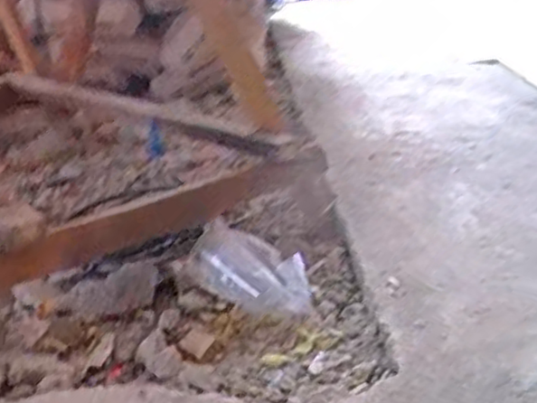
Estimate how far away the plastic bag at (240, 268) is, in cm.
119.2
